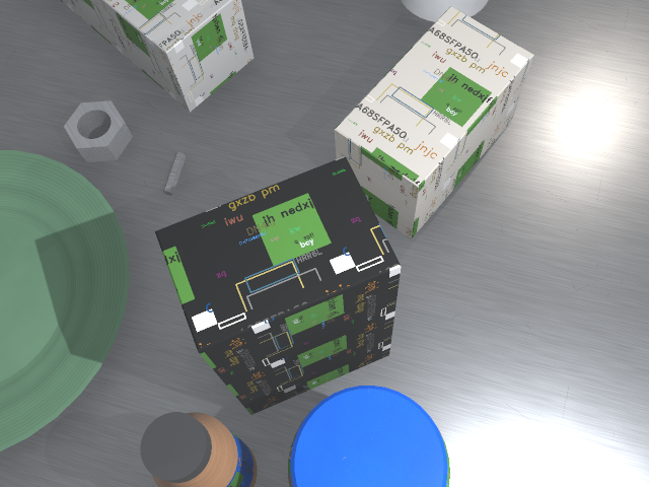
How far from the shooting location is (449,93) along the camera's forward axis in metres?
0.44

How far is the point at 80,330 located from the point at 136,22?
0.686 ft

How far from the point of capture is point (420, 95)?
44.1 centimetres

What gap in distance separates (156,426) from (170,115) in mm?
281

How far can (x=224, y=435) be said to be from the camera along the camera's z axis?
0.35m

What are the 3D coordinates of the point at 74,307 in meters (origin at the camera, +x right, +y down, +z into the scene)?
(-0.165, 0.043, 0.473)

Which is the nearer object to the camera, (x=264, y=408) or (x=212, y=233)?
(x=212, y=233)

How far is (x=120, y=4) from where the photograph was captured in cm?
49.1

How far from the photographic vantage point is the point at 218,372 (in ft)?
1.12

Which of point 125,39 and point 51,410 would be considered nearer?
point 51,410

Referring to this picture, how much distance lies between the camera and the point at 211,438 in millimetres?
340

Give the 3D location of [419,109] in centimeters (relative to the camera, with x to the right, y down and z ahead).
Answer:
(5.8, -8.2, 43.7)

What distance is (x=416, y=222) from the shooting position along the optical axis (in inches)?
18.42

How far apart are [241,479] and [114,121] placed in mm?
272

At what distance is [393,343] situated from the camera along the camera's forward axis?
0.46 meters

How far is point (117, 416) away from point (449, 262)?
0.24m

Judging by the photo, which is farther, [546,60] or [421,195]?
[546,60]
